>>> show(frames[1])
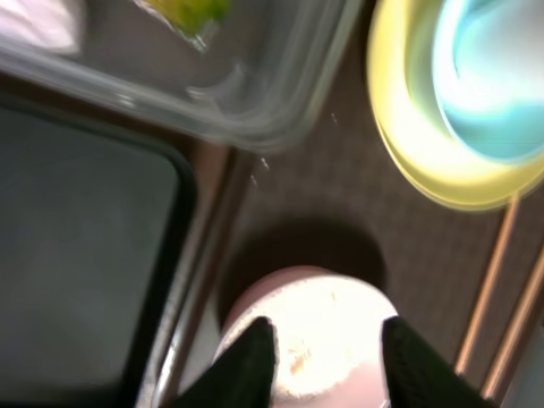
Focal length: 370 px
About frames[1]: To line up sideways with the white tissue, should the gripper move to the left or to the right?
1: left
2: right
1
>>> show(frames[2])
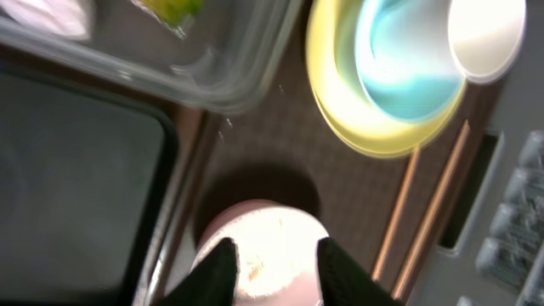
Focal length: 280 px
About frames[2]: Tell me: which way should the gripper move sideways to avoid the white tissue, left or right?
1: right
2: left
1
